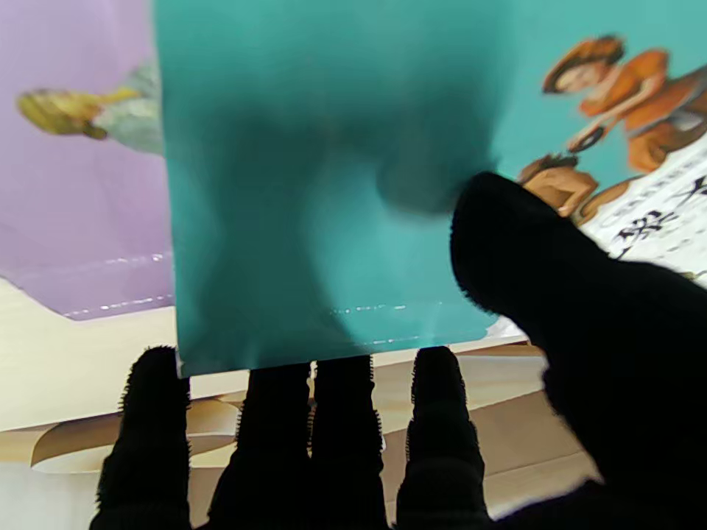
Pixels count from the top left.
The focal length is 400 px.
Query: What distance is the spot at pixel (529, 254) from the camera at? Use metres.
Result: 0.071
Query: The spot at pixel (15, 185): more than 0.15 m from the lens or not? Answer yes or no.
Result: No.
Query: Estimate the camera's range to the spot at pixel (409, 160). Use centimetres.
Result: 10.3
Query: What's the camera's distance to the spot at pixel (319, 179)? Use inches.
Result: 4.1
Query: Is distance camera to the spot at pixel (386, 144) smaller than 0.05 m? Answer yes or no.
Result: No.
